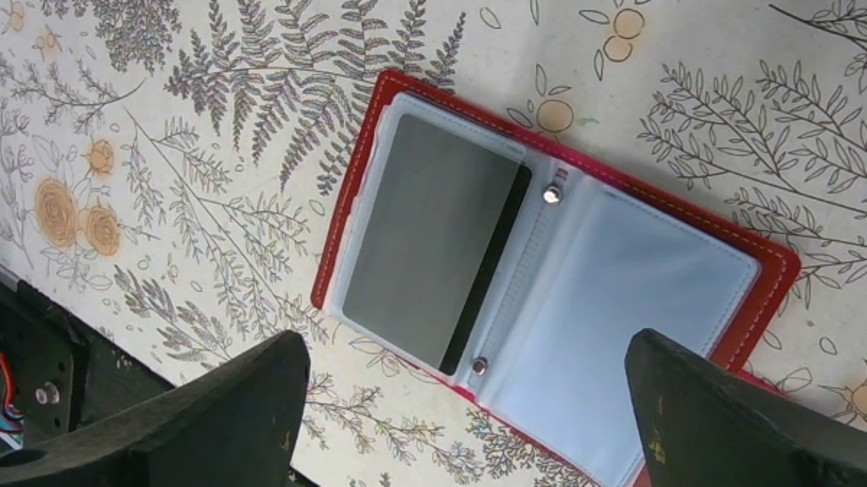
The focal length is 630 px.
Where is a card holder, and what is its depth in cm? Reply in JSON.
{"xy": [555, 259], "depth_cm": 21.4}
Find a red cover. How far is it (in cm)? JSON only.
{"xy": [776, 259], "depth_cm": 18.5}
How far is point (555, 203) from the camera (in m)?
0.211
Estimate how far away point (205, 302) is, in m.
0.307
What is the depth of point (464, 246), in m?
0.225
